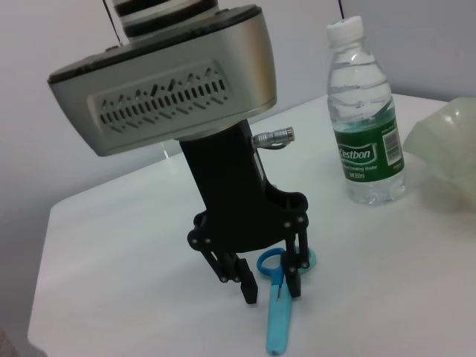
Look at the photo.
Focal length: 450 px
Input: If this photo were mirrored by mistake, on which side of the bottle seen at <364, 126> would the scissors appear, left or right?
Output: right
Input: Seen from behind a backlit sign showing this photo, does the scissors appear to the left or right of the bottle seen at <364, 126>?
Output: right
